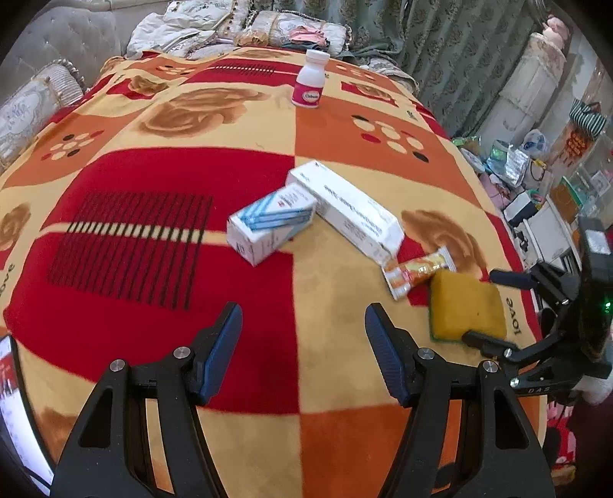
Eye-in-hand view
[request] One statement says the sponge is right of the image centre; another says it is left. Which should be rejected, the second or the first?
[reply] the second
[request] Does dragging the sponge leftward take it away from the middle of the image?
[reply] no
